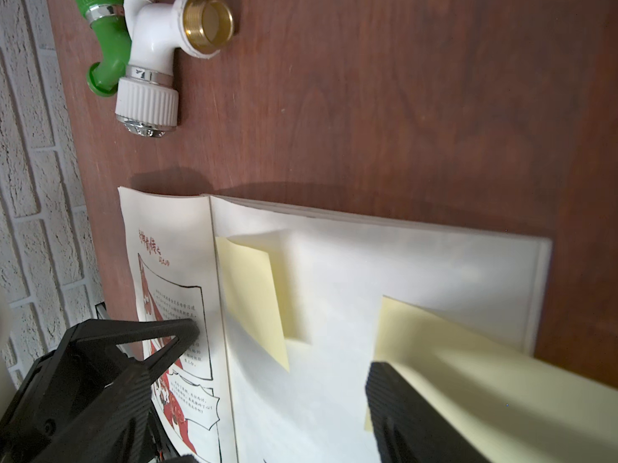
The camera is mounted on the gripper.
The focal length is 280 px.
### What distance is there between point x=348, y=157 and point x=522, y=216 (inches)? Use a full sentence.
Between point x=348, y=157 and point x=522, y=216, the distance is 2.2 in.

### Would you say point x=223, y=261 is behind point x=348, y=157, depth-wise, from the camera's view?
Yep

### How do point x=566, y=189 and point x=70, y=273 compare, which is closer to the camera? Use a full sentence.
Comparing point x=566, y=189 and point x=70, y=273, the smaller distance from the camera belongs to point x=566, y=189.

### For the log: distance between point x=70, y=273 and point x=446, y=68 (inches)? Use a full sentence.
Point x=70, y=273 and point x=446, y=68 are 27.9 in apart.

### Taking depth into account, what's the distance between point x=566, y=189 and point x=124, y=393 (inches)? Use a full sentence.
Going straight from point x=566, y=189 to point x=124, y=393 covers 5.0 in.

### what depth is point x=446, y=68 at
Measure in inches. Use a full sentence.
The estimated depth of point x=446, y=68 from the camera is 3.5 in.

